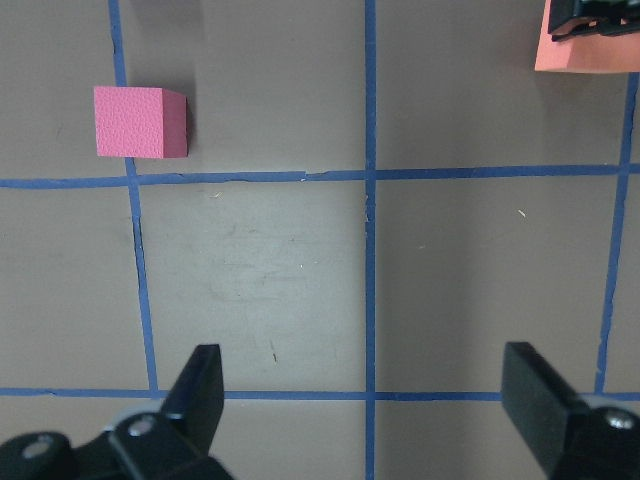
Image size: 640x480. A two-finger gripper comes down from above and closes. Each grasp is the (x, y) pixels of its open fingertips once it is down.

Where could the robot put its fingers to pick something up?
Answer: [[118, 162], [176, 87]]

